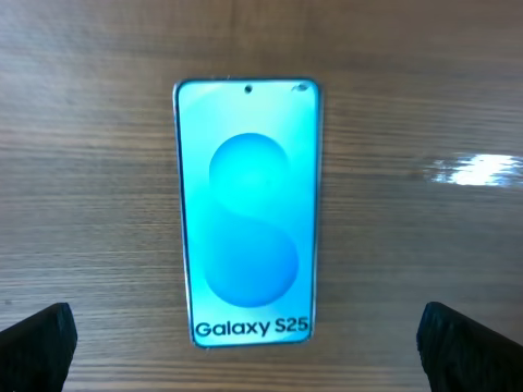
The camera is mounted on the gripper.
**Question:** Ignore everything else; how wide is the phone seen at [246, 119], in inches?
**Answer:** 2.8 inches

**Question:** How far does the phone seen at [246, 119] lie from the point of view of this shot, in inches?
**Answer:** Its depth is about 6.8 inches.

